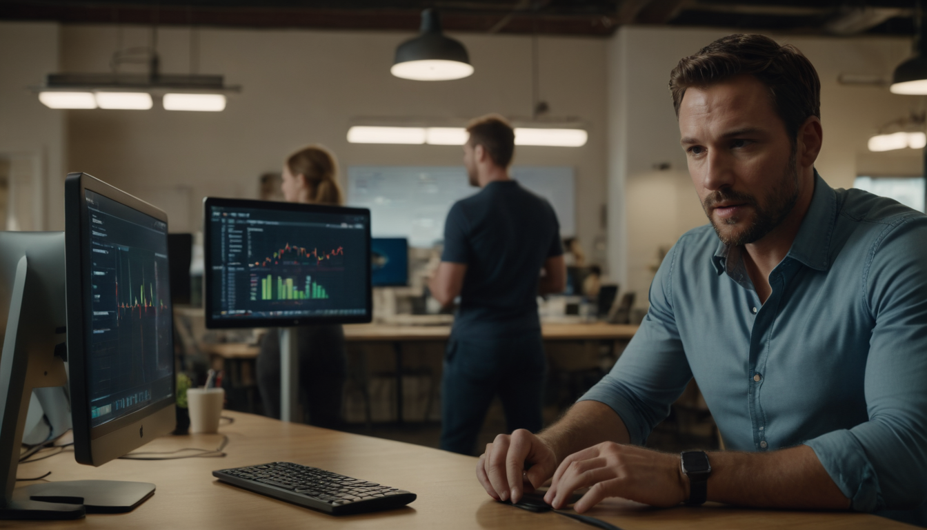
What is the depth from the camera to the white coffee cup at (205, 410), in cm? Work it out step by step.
Edge pixels: (205, 388), (205, 433)
Physical span across the line of sight ~ 10.6 cm
Span in pixels = 433 - 388 = 45 px
Focal length ~ 780 px
Distance from the camera = focal length * physical span / span in pixels = 780 * 10.6 / 45 = 183.7 cm
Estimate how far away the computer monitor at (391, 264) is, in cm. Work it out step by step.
Edge pixels: (389, 237), (389, 286)
Physical span across the line of sight ~ 32.5 cm
Span in pixels = 286 - 237 = 49 px
Distance from the camera = focal length * physical span / span in pixels = 780 * 32.5 / 49 = 517.3 cm
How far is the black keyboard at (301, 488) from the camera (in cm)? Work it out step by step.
Edge pixels: (212, 472), (415, 498)
Physical span across the line of sight ~ 31.3 cm
Span in pixels = sqrt((415 - 212)**2 + (498 - 472)**2) = 205 px
Distance from the camera = focal length * physical span / span in pixels = 780 * 31.3 / 205 = 119.1 cm
